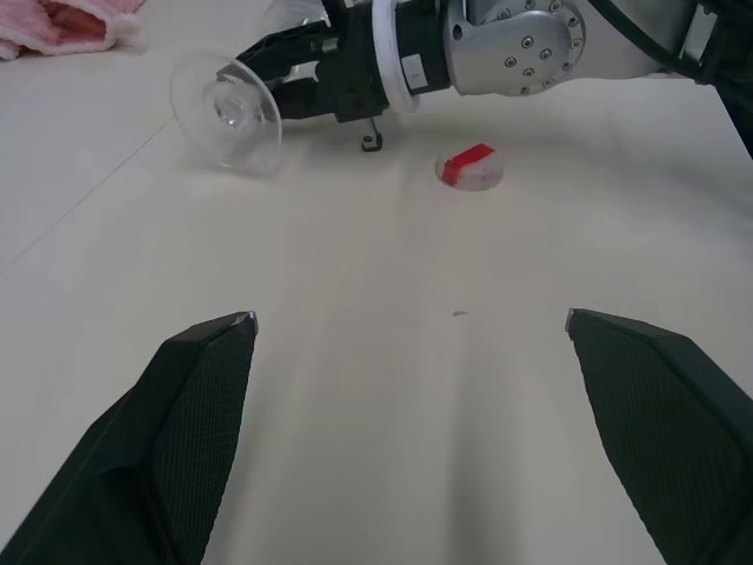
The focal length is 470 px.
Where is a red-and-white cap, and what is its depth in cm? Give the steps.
Position in the image: (470, 166)
Endpoints: (441, 182), (502, 158)
Size in the image = √((502 − 441)² + (182 − 158)²) = 66 px
True size ≈ 3.9 cm
Depth = focal length × true size ÷ size in the image = 470 × 3.9 ÷ 66 = 27.8 cm
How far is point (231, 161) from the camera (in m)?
0.28
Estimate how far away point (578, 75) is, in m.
0.24
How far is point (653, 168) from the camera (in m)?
0.29
